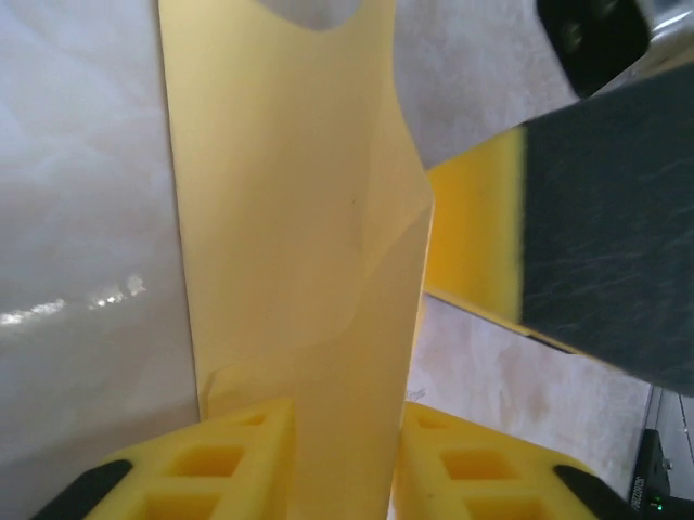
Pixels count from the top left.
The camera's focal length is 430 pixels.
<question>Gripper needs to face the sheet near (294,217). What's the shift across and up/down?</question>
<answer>Move the gripper 1 cm left and 3 cm up.</answer>
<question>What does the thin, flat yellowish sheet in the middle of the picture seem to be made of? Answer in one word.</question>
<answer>Paper</answer>
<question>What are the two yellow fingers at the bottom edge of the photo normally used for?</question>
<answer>They are used for gripping and holding objects.</answer>
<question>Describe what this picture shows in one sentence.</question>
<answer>A close-up view from a gripper shows its yellow fingers at a thin yellowish sheet with a curved cutout, above a pale mottled surface, with a dark grey and yellow part on the right.</answer>
